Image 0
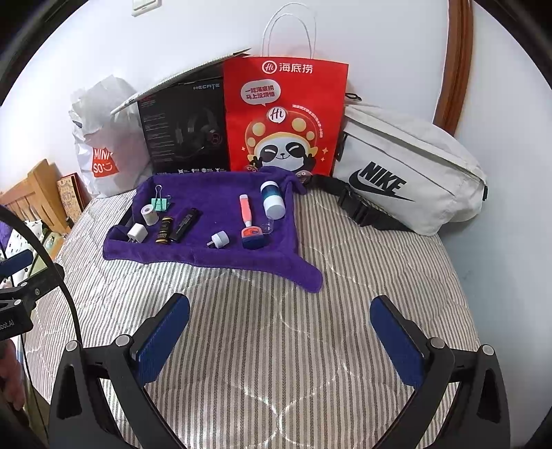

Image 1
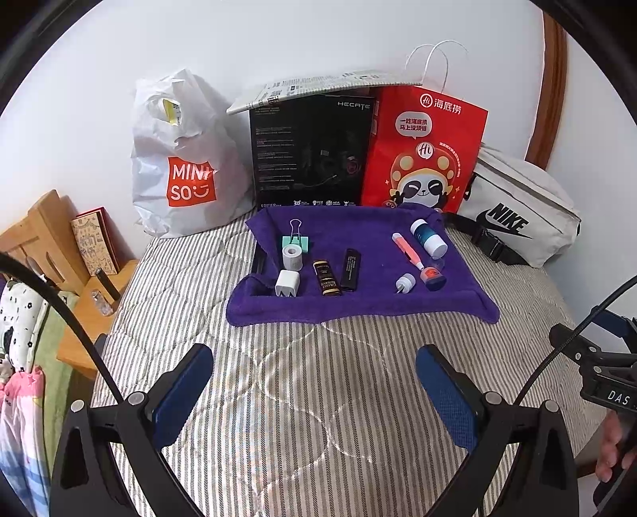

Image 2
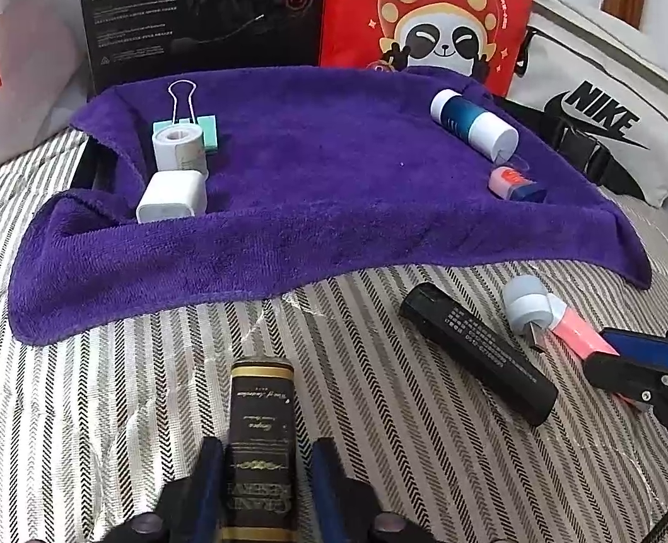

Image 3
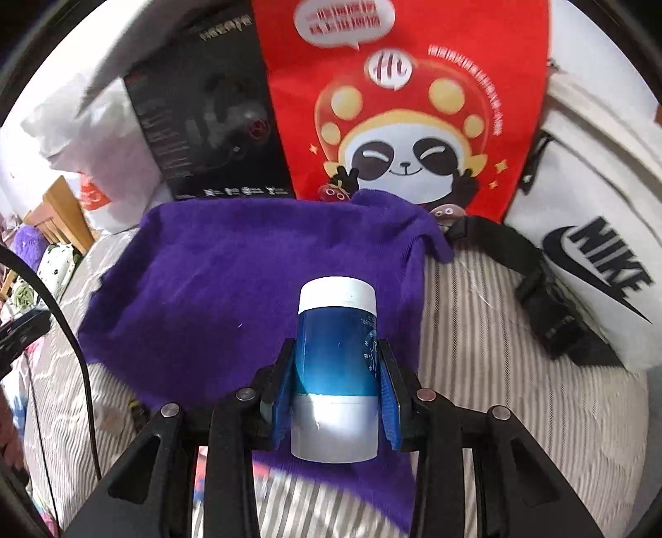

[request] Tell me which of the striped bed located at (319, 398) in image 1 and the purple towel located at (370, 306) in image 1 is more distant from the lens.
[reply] purple towel
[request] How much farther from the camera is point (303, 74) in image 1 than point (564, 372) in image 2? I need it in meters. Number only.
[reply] 0.191
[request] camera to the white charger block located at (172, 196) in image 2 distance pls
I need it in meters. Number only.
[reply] 0.158
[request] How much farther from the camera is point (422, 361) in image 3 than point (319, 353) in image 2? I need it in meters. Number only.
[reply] 0.025
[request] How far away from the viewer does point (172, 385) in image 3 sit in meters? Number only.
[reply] 0.169
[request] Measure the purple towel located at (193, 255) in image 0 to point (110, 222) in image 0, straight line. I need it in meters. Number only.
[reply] 0.283
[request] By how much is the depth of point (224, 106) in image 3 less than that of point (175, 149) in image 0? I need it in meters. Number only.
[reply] 0.226
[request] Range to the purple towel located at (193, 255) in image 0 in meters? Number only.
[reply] 0.290
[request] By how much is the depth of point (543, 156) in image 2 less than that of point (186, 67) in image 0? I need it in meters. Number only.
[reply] 0.077
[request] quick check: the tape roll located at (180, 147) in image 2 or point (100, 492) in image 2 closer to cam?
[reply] point (100, 492) in image 2
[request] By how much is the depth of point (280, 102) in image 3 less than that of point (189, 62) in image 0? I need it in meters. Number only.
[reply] 0.167
